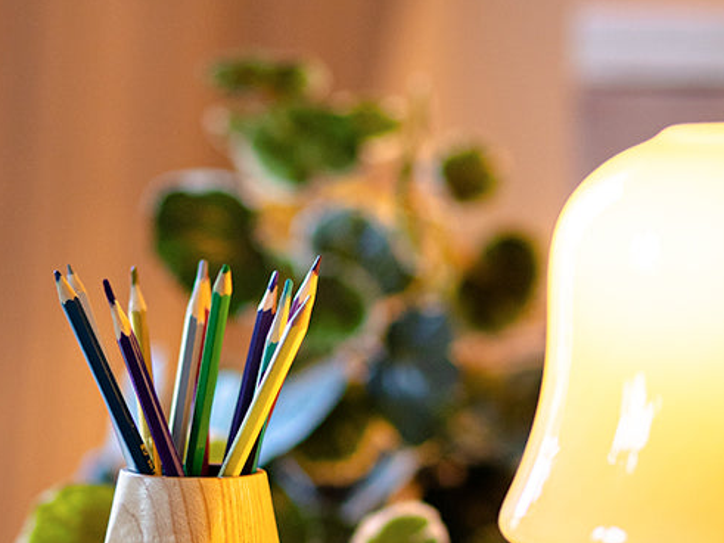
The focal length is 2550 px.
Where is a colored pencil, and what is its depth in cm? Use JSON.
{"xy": [208, 375], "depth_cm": 99.6}
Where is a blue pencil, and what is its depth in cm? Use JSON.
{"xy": [105, 381], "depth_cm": 98.2}
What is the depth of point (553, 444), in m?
0.946
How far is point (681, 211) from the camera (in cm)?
92.5
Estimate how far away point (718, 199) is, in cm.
92.1
